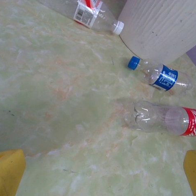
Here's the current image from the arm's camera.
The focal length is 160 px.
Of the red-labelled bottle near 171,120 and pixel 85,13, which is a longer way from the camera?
Pixel 85,13.
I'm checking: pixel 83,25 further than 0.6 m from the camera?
No.
